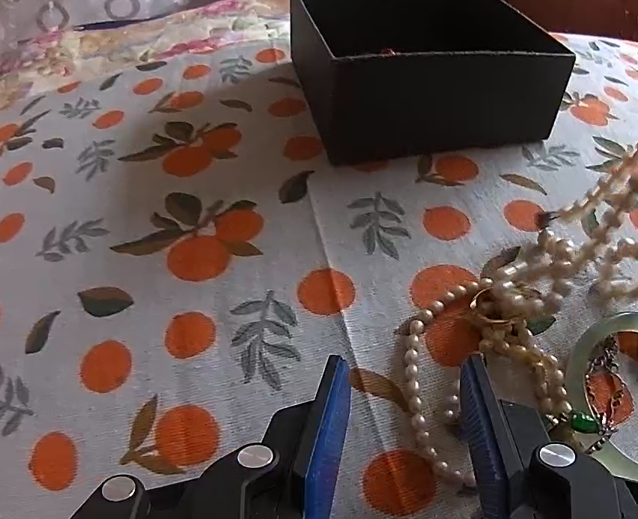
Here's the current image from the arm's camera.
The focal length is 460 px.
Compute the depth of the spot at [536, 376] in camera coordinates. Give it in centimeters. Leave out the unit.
14.2
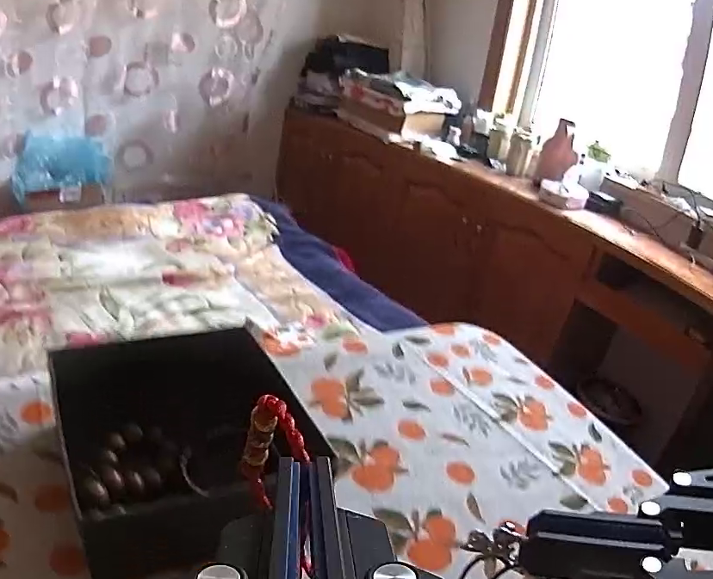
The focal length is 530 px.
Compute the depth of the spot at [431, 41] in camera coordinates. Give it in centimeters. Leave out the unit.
211.0
